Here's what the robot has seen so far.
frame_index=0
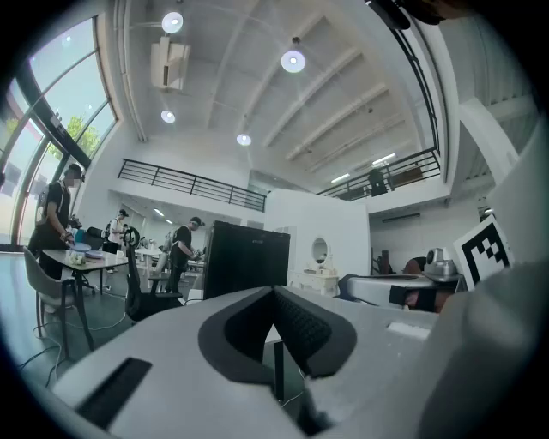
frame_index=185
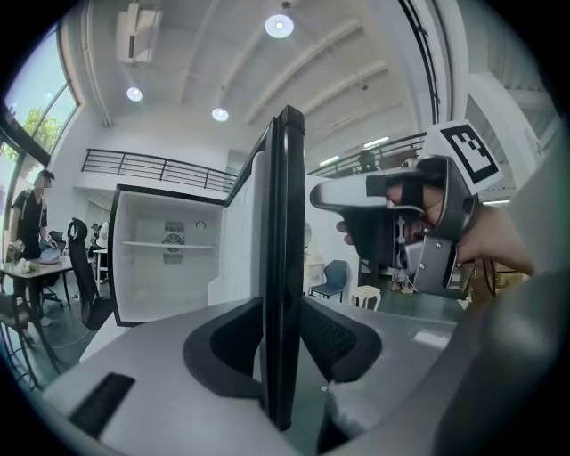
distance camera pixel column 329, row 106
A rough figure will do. About 12 ft.
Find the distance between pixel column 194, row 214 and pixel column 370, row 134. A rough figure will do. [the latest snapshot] About 21 ft.
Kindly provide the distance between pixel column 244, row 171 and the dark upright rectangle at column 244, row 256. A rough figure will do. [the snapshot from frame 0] About 18 ft.
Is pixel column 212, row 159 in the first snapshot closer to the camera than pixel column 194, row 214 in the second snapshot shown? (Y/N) N.
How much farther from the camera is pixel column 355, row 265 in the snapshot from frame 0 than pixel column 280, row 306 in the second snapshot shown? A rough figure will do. 6 ft.
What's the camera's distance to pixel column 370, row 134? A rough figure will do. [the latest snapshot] About 13 ft.
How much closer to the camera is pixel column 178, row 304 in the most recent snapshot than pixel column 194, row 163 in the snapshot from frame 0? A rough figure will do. 12 ft.
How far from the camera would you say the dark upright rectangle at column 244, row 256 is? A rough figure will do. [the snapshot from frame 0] About 2 ft.
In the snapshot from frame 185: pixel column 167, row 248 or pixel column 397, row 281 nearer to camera Pixel column 167, row 248.
